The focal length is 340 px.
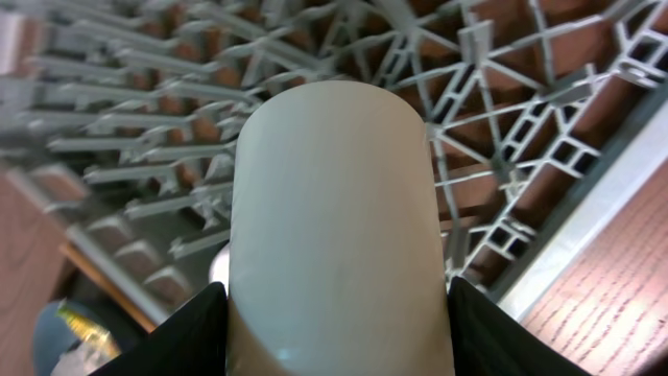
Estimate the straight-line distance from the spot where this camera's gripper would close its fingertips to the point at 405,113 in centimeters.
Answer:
6.0

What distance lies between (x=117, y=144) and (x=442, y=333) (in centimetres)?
36.1

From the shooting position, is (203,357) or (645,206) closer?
(203,357)

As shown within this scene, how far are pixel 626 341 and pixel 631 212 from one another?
8.6 centimetres

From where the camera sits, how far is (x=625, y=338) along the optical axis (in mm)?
221

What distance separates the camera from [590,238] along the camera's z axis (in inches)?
7.68

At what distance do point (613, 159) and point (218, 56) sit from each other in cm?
29.7

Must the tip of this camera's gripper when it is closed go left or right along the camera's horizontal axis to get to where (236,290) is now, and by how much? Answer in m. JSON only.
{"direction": "left", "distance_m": 0.023}

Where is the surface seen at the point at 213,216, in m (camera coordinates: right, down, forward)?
(-0.114, 0.030, 0.330)

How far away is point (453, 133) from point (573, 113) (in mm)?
70

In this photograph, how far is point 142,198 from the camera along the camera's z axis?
35.0cm

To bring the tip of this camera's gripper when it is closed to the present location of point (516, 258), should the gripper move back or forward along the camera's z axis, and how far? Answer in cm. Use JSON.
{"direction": "forward", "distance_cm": 13.2}

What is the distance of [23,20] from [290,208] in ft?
1.240

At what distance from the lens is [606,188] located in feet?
0.620

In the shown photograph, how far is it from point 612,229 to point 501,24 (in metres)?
0.149

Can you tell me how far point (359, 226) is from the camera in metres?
0.078

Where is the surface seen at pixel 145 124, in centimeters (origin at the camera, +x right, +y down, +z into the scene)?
(-18.5, -6.1, 33.6)

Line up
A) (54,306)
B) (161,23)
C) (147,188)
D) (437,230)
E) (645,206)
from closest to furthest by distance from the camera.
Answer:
(437,230), (645,206), (161,23), (147,188), (54,306)

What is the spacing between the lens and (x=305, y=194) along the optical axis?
0.079 m

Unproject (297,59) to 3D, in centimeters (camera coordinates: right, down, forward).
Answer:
(-2.6, -9.9, 26.3)

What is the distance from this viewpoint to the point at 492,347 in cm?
6.4

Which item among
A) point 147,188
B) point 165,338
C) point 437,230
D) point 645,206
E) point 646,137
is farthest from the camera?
point 147,188

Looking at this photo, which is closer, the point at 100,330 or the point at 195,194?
the point at 195,194

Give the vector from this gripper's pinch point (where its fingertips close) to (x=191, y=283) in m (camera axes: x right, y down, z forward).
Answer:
(-0.119, 0.048, 0.193)

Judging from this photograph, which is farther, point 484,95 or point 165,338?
point 484,95

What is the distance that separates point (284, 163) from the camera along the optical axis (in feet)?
0.275

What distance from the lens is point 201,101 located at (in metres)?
0.316
